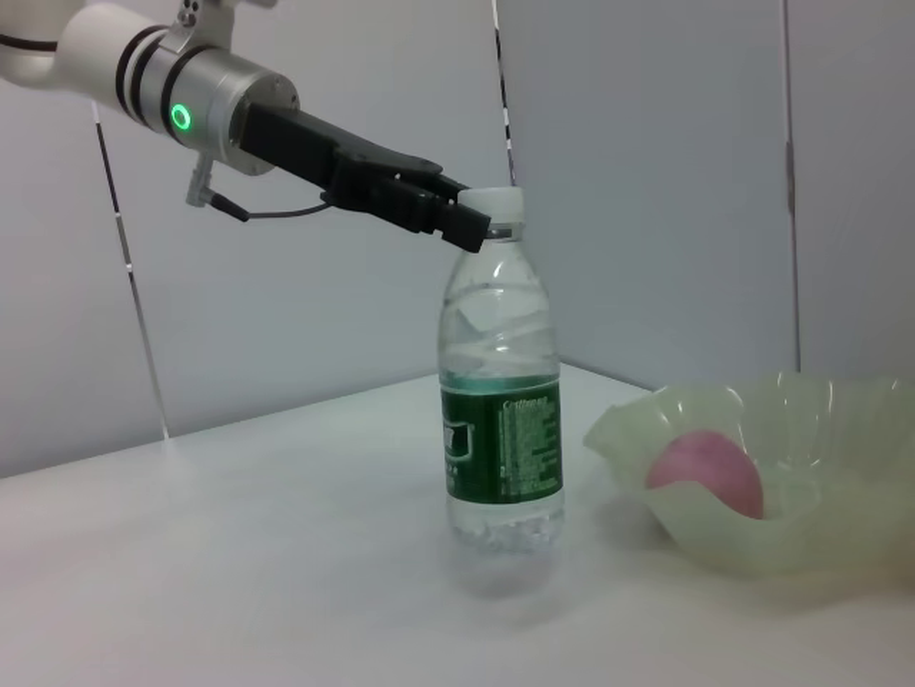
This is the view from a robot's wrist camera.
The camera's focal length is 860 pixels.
Prompt: Which image half, left or right, should the arm drop a lid in so it is on the other side from the part of the fruit plate located at <831, 444>?
a. left b. right
Response: a.

Prompt: If objects were handed over in order from the top of the image to the bottom, which of the white cap located at <503, 203> or the bottle located at <496, 337> would be handed over first?
a. the bottle b. the white cap
Response: b.

Prompt: Suppose the lens faces north horizontally: is the fruit plate located at <831, 444> more to the west or east of the image centre?
a. west b. east
Response: b.

